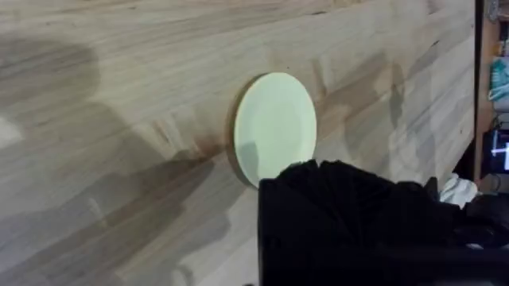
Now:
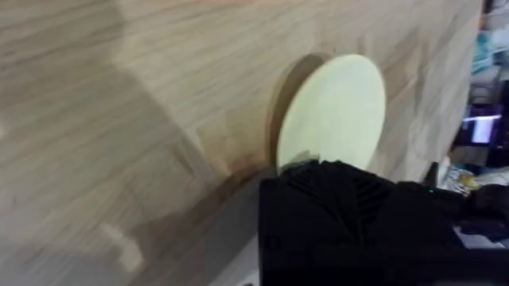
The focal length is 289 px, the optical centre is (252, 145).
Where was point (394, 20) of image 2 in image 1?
[352, 45]
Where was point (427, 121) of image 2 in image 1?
[414, 135]
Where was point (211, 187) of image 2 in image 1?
[182, 154]
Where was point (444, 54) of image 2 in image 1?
[426, 75]
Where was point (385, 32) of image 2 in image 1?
[343, 55]
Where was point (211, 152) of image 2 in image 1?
[182, 130]
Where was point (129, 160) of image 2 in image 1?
[125, 126]
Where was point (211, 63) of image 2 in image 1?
[181, 72]
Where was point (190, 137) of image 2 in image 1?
[166, 118]
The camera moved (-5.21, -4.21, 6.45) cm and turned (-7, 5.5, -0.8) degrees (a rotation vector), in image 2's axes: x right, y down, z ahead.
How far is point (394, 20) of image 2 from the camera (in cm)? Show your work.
In image 1: (352, 45)
Lens distortion: small
With the camera's turn undone = (352, 45) rotated by (7, -5.5, 0.8) degrees = (328, 8)
Shift in x = 328 - 394 = -66 px
Pixels from centre = 328 - 252 = 76 px
Depth = (focal length * move right - pixels from centre * move ahead) / shift = (289 * (-5.21) - 76 * 6.45) / (-66) = (-1505.69 - 490.2) / (-66) = -1995.89 / (-66) = 30.2 cm
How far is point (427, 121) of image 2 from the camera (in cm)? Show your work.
In image 1: (414, 135)
Lens distortion: small
With the camera's turn undone = (414, 135) rotated by (7, -5.5, 0.8) degrees = (381, 103)
Shift in x = 381 - 427 = -46 px
Pixels from centre = 381 - 252 = 129 px
Depth = (focal length * move right - pixels from centre * move ahead) / shift = (289 * (-5.21) - 129 * 6.45) / (-46) = (-1505.69 - 832.05) / (-46) = -2337.74 / (-46) = 50.8 cm
